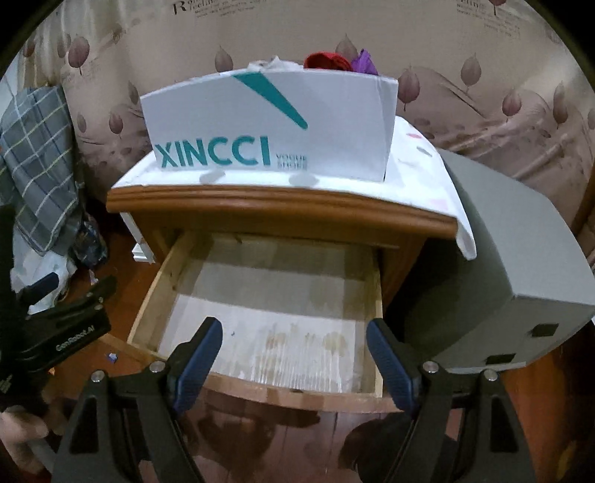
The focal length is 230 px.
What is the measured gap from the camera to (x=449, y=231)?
0.664 ft

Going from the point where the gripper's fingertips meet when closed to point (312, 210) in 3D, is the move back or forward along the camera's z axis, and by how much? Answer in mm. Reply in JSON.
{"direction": "forward", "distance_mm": 87}

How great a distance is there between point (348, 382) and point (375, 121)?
33.1cm

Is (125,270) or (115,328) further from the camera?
(125,270)

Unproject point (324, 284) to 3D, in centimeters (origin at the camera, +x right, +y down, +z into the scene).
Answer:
(5.6, 5.0, 40.5)

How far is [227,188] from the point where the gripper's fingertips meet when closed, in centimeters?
15.9

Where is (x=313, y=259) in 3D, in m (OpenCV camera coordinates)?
(0.039, 0.005, 0.442)

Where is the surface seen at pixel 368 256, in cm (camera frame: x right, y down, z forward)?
(12.9, 0.0, 37.9)

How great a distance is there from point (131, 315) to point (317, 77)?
84.4 centimetres

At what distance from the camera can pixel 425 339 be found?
0.368 metres

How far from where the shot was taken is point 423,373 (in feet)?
0.221

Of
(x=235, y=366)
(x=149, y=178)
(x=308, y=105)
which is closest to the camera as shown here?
(x=308, y=105)

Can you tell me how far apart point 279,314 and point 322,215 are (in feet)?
0.693

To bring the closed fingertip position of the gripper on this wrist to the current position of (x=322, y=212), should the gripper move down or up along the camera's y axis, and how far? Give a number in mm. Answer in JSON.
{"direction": "up", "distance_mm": 79}

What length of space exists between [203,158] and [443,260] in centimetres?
41.5

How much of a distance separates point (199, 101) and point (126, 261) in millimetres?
893

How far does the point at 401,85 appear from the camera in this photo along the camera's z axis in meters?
0.366

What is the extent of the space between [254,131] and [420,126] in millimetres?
473

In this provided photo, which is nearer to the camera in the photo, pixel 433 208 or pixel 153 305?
pixel 433 208

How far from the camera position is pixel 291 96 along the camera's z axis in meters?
0.171

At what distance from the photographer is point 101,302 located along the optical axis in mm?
131

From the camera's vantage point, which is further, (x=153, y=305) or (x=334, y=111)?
(x=153, y=305)

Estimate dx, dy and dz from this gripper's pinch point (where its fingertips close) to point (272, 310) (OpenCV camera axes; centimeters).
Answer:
(-3.7, 5.3, 24.7)

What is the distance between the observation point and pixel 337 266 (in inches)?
16.94

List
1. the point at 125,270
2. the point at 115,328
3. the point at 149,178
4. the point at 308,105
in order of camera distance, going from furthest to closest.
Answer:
the point at 125,270 → the point at 115,328 → the point at 149,178 → the point at 308,105

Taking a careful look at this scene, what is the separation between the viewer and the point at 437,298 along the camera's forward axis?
0.357 m

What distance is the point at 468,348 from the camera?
23.3 cm
